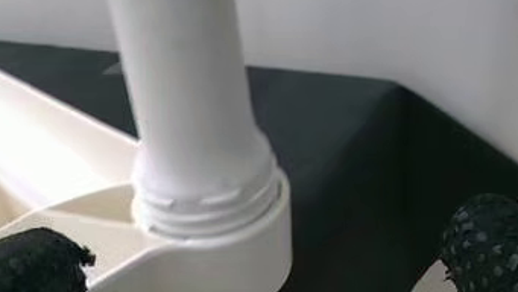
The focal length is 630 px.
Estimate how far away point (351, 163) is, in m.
0.318
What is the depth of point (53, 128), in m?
0.336
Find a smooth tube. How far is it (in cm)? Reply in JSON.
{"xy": [205, 178], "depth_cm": 20.9}
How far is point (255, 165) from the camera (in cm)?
21.8
